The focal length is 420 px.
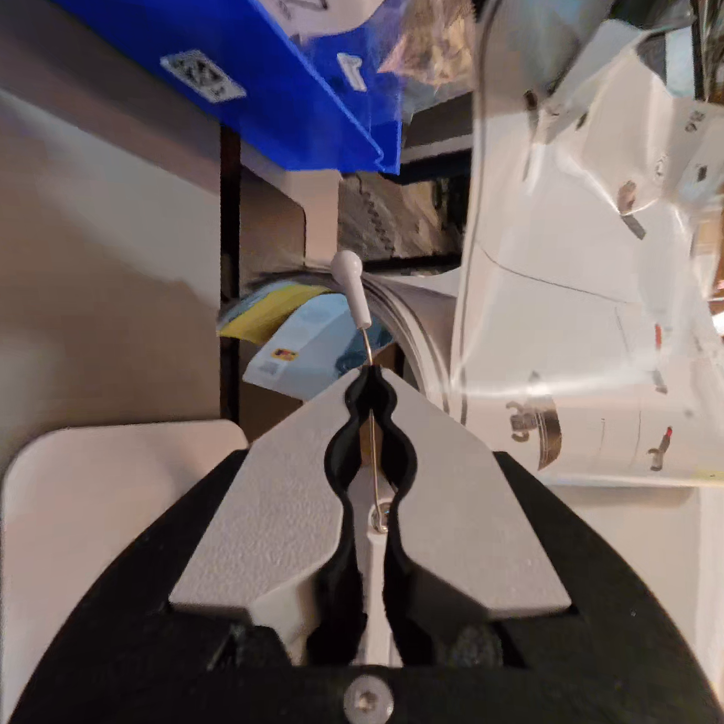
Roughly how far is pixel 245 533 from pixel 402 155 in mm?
533

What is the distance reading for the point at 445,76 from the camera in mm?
303

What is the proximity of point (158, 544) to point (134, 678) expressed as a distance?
0.02m

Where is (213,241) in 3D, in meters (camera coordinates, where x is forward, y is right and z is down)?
(0.321, -0.106, -0.084)

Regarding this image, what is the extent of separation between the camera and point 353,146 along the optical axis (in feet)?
1.08

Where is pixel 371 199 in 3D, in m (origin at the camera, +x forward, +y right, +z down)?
(2.479, 0.066, -0.882)

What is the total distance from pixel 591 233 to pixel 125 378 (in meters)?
0.27

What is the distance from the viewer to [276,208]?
38.9cm

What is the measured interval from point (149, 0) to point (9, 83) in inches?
2.88

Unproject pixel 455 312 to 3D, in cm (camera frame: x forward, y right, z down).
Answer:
(15.3, 3.4, -1.6)

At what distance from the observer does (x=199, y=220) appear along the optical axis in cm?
30.9

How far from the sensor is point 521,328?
16.5 cm

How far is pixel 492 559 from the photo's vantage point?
6.7cm

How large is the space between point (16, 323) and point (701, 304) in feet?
1.13

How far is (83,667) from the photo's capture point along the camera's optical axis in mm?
53

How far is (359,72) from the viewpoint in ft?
0.92

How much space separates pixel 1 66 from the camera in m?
0.21
